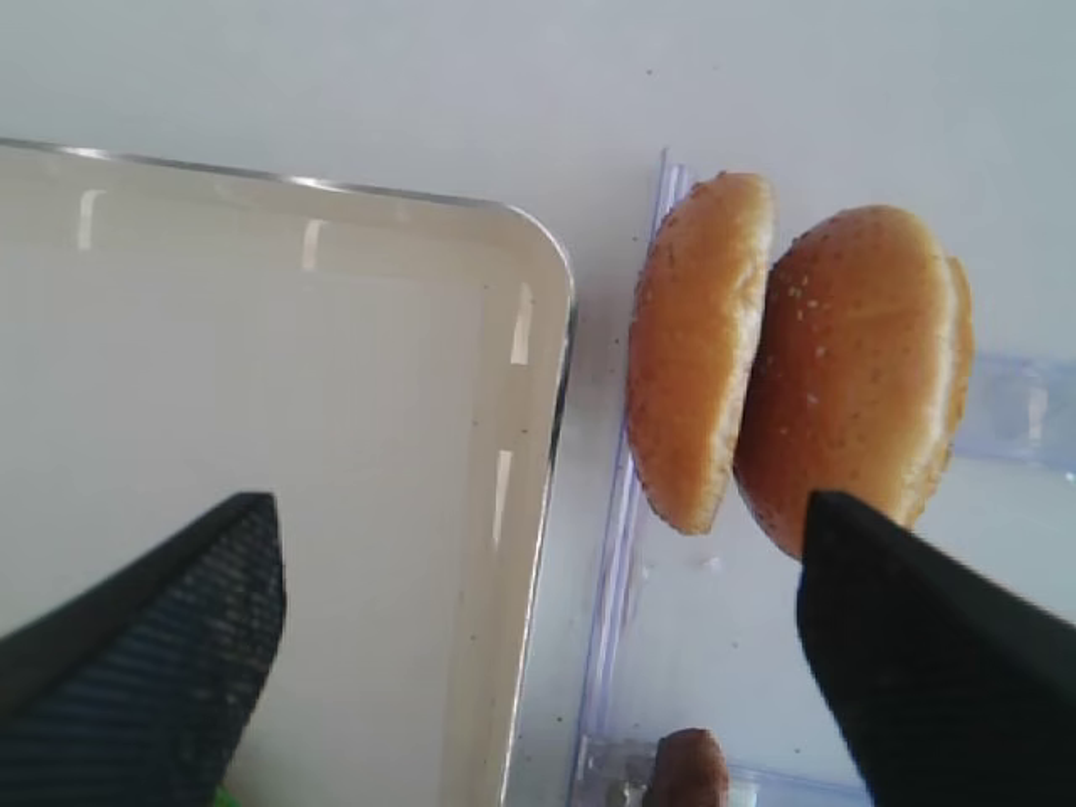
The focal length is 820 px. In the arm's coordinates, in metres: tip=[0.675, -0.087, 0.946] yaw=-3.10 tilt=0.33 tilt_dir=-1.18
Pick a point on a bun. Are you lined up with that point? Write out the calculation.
Bun: at (693, 337)
Going straight down, the gripper lands at: (591, 422)
Gap right in the picture ≈ 0.026 m
Gap up in the picture ≈ 0.030 m
Picture right, in the arm's axes = (cos(yaw), sin(yaw)) = (cos(-3.10), sin(-3.10)) = (-0.999, -0.042)
Picture up, in the arm's axes = (-sin(yaw), cos(yaw)) = (0.042, -0.999)
Move = gap right * picture right + gap up * picture up = 0.026 * (-0.999, -0.042) + 0.030 * (0.042, -0.999) = (-0.025, -0.031) m
New position = tip + move = (0.675, -0.087) + (-0.025, -0.031) = (0.650, -0.118) m
Distance to move = sqrt((-0.025)^2 + (-0.031)^2) = 0.040 m
Lined up (within 0.02 m)? 0.040 >= 0.02, so no
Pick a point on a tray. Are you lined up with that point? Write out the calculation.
Tray: at (342, 348)
Going straight down, the gripper lands at: (591, 422)
Gap right in the picture ≈ -0.084 m
Gap up in the picture ≈ 0.024 m
Picture right, in the arm's axes = (cos(yaw), sin(yaw)) = (cos(-3.10), sin(-3.10)) = (-0.999, -0.042)
Picture up, in the arm's axes = (-sin(yaw), cos(yaw)) = (0.042, -0.999)
Move = gap right * picture right + gap up * picture up = -0.084 * (-0.999, -0.042) + 0.024 * (0.042, -0.999) = (0.085, -0.020) m
New position = tip + move = (0.675, -0.087) + (0.085, -0.020) = (0.760, -0.107) m
Distance to move = sqrt(0.085^2 + (-0.020)^2) = 0.087 m
Lined up (within 0.02 m)? 0.087 >= 0.02, so no
